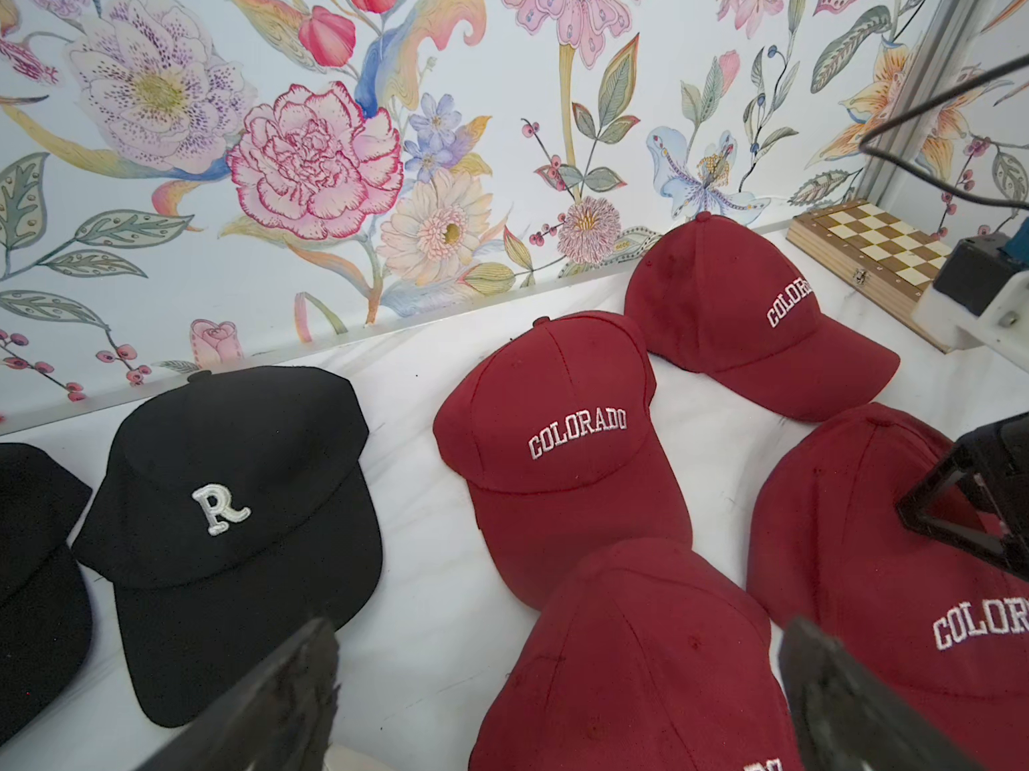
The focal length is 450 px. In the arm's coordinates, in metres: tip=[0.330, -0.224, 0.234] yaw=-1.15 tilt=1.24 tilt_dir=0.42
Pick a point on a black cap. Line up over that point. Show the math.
Black cap: pixel (229, 532)
Where the gripper would land: (562, 751)
Error right in the image ≈ -0.221 m
Error up in the image ≈ 0.115 m
Image right, in the arm's axes = (cos(yaw), sin(yaw)) = (cos(-1.15), sin(-1.15)) = (0.408, -0.913)
Image up, in the arm's axes = (-sin(yaw), cos(yaw)) = (0.913, 0.408)
Move = error right × image right + error up × image up = -0.221 × (0.408, -0.913) + 0.115 × (0.913, 0.408) = (0.015, 0.249) m
Goal = tip + move = (0.330, -0.224) + (0.015, 0.249) = (0.345, 0.025) m
Distance to move = √(0.015² + 0.249²) = 0.249 m
Lined up already (within 0.02 m)? 0.249 ≥ 0.02, so no
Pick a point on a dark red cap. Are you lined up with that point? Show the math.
Dark red cap: pixel (541, 427)
Where the gripper would land: (562, 751)
Error right in the image ≈ -0.013 m
Error up in the image ≈ 0.178 m
Image right, in the arm's axes = (cos(yaw), sin(yaw)) = (cos(-1.15), sin(-1.15)) = (0.408, -0.913)
Image up, in the arm's axes = (-sin(yaw), cos(yaw)) = (0.913, 0.408)
Move = error right × image right + error up × image up = -0.013 × (0.408, -0.913) + 0.178 × (0.913, 0.408) = (0.157, 0.084) m
Goal = tip + move = (0.330, -0.224) + (0.157, 0.084) = (0.487, -0.140) m
Distance to move = √(0.157² + 0.084²) = 0.178 m
Lined up (within 0.02 m)? 0.178 ≥ 0.02, so no
